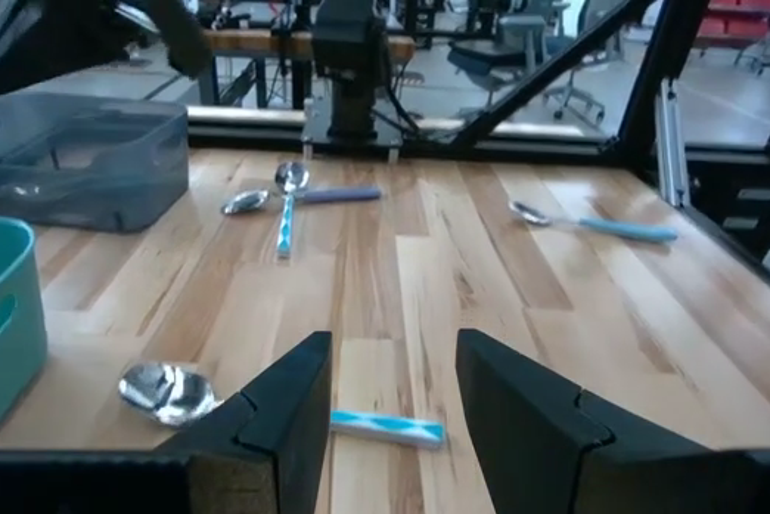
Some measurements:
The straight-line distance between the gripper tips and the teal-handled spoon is 0.16 metres.
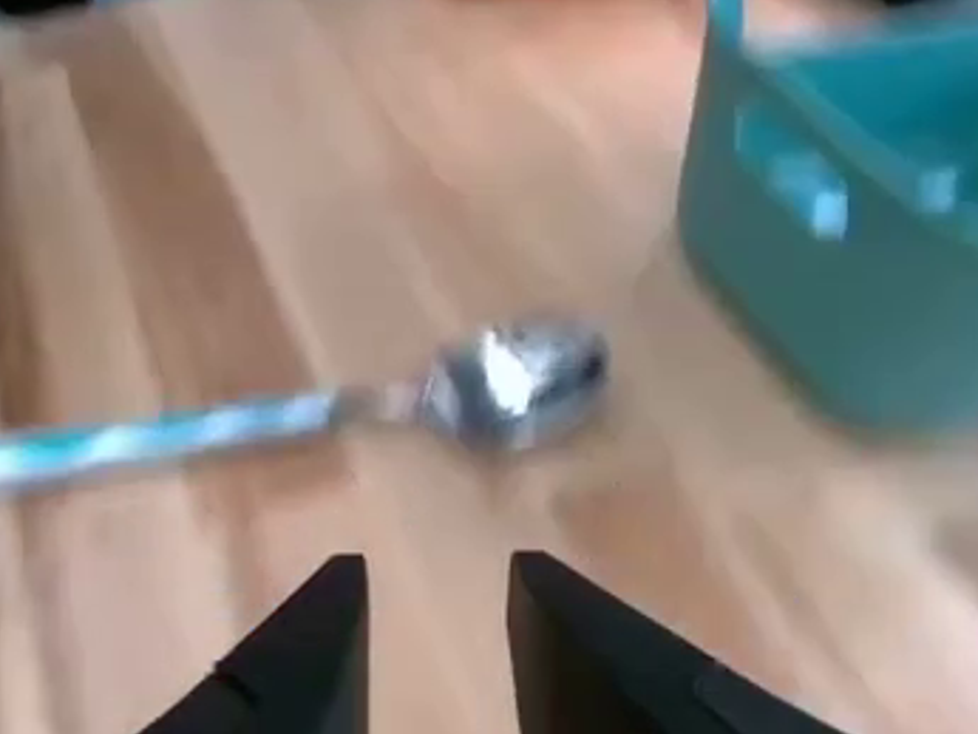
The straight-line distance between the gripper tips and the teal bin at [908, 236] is 0.17 metres.
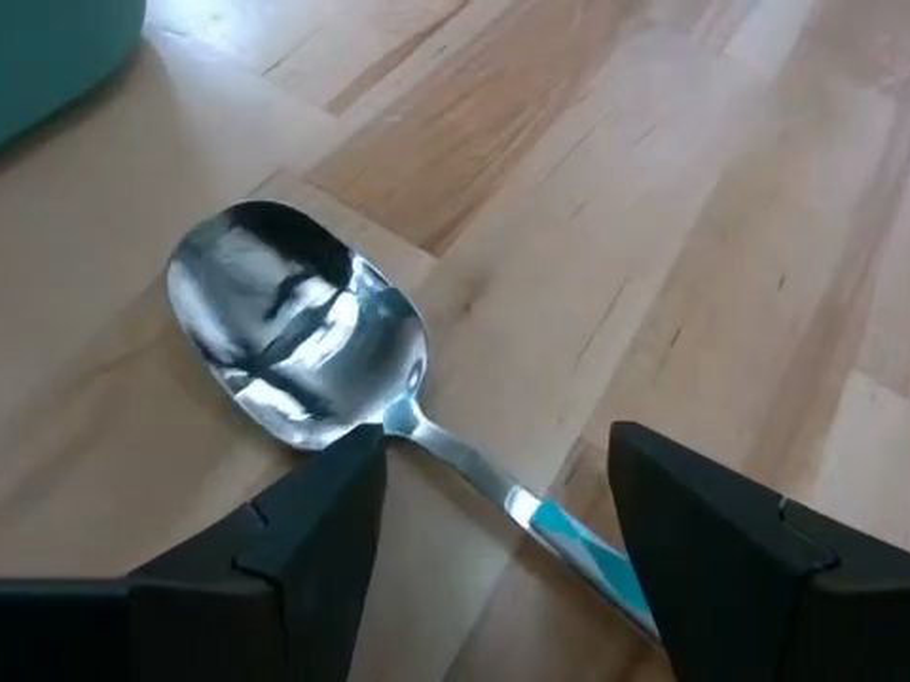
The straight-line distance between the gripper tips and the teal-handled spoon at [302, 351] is 0.04 metres.
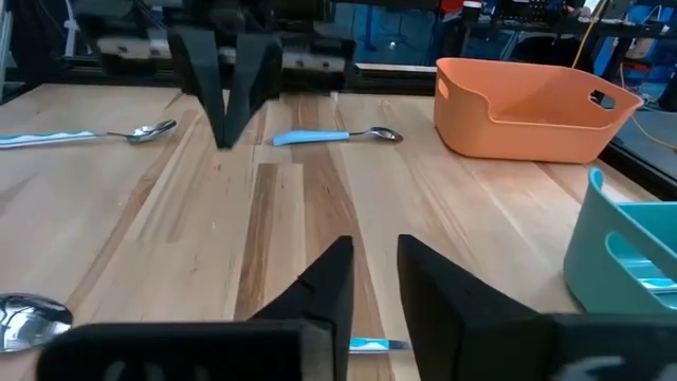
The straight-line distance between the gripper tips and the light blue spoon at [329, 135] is 0.30 metres.
